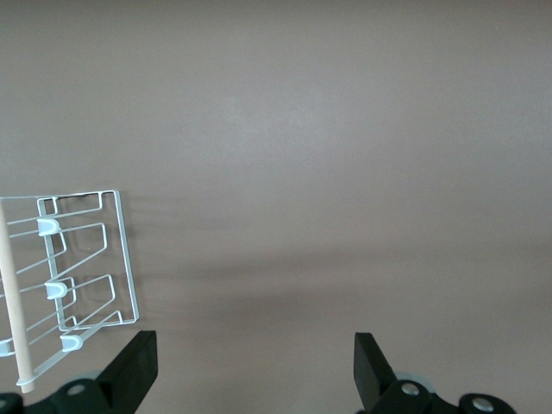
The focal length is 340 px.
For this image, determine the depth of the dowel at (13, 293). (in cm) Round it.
Around 39 centimeters.
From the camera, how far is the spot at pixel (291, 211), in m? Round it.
Close to 0.55 meters.
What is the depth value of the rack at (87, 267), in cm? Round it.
Estimated at 56 centimeters.
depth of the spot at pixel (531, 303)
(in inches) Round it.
Somewhere near 22 inches.
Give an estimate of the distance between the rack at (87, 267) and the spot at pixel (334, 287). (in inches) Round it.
I get 16 inches.
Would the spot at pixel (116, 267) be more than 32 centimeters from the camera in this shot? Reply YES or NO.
YES
